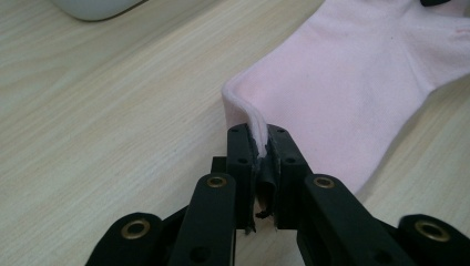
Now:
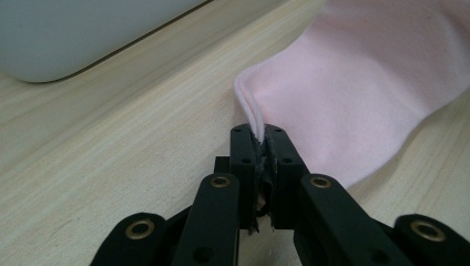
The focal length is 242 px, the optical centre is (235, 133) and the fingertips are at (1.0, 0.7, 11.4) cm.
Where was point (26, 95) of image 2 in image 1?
[76, 33]
